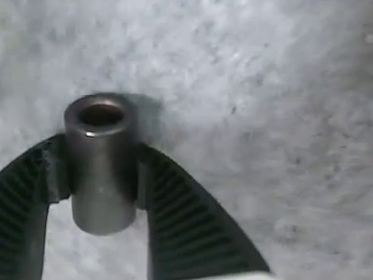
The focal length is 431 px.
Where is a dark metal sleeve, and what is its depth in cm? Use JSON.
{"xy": [100, 161], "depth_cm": 10.7}
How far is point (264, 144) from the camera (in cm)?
12.4
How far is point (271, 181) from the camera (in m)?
0.130
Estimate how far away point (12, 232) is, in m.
0.089
